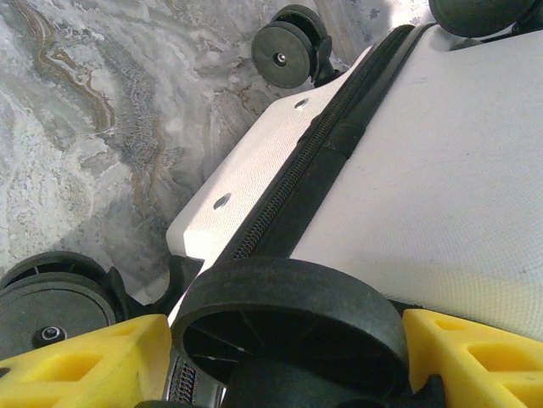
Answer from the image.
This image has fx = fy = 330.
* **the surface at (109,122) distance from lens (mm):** 217
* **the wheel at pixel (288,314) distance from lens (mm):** 70
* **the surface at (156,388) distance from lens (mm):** 88
